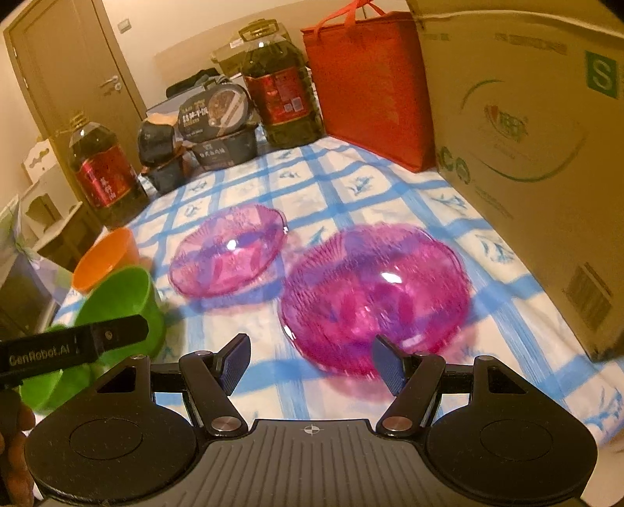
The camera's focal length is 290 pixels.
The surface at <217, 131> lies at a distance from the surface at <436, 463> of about 752 millimeters.
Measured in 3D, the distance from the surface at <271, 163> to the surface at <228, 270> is 341 millimeters.
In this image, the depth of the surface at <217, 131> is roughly 642 millimeters.
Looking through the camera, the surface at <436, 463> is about 43 millimeters away.
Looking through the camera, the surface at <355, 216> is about 426 millimeters away.
